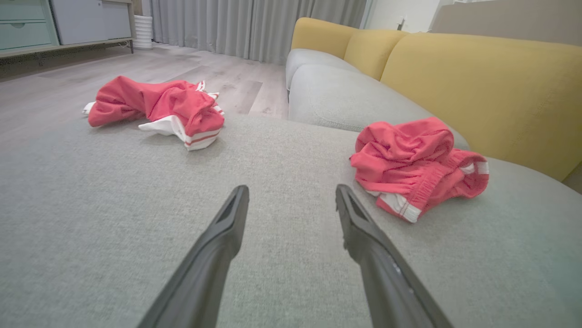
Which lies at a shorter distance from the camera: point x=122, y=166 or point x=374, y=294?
point x=374, y=294
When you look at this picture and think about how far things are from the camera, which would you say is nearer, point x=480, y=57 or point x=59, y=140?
point x=59, y=140
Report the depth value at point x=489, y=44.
about 775 mm
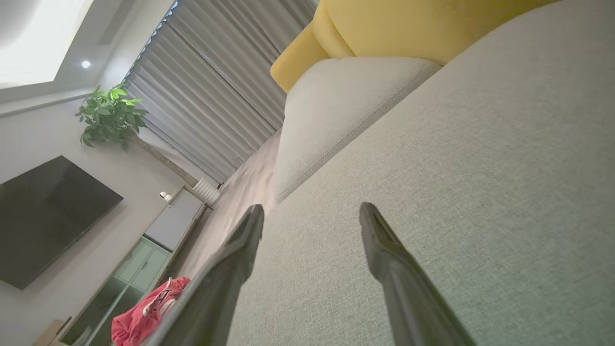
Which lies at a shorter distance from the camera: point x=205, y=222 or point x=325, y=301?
point x=325, y=301
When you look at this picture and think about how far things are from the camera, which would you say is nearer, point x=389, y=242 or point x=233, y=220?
point x=389, y=242
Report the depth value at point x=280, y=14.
about 3072 mm
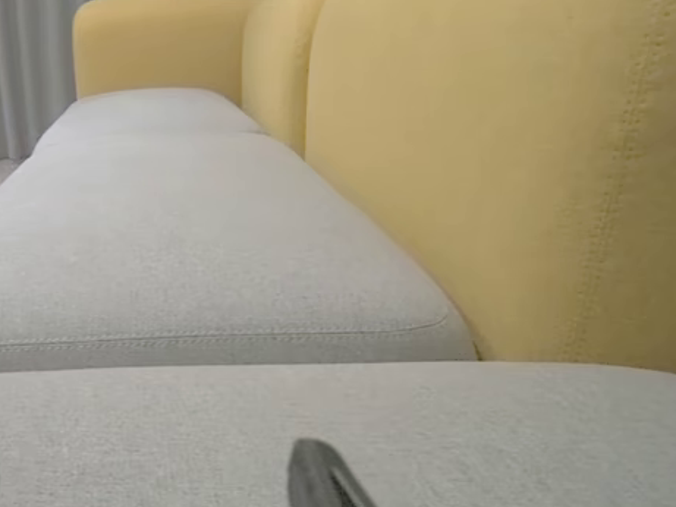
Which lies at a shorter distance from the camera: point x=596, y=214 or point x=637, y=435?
point x=637, y=435
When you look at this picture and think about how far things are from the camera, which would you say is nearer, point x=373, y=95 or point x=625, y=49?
point x=625, y=49
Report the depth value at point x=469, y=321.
about 722 mm
